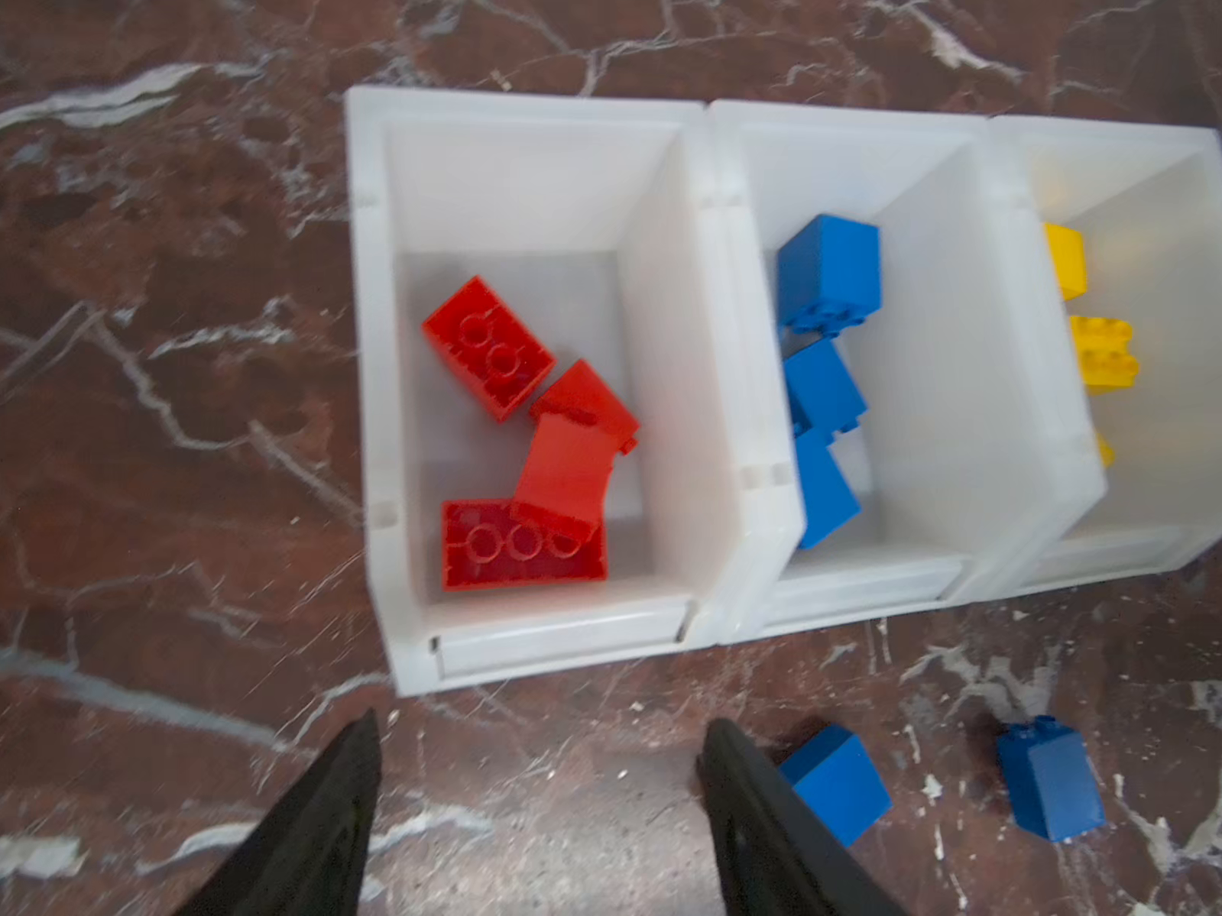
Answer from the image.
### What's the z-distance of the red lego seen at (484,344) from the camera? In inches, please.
~8.2 in.

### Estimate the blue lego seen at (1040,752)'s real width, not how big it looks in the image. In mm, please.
~37 mm.

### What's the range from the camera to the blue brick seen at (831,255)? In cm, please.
~23.3 cm.

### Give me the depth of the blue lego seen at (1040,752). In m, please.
~0.235 m.

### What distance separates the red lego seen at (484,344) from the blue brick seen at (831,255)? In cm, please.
~16.2 cm.

